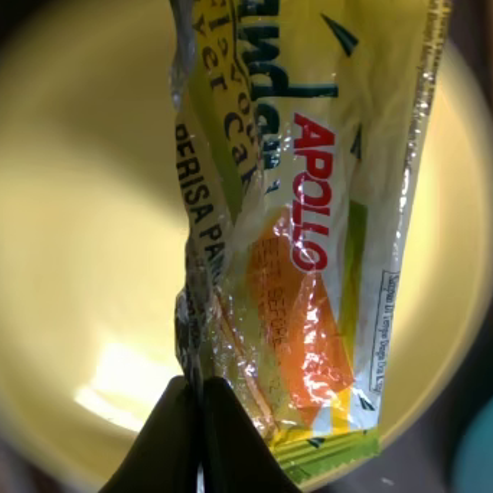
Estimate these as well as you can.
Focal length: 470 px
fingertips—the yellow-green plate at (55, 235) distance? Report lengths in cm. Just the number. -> 9.6
